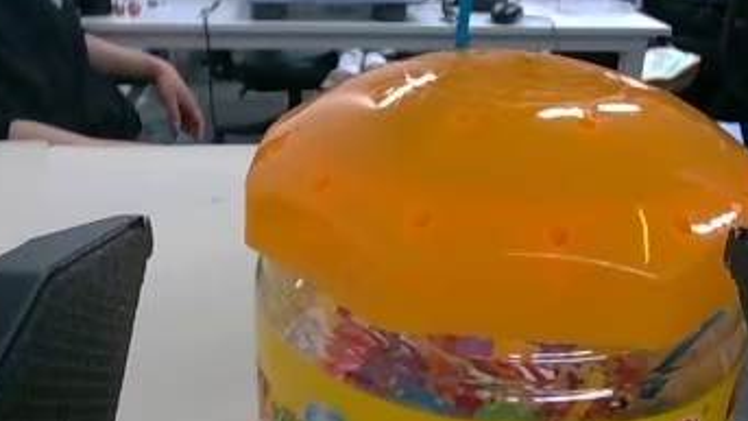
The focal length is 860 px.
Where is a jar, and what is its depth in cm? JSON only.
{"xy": [504, 343], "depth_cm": 18.6}
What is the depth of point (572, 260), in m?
0.177
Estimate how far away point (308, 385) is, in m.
0.212
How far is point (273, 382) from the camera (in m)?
0.229
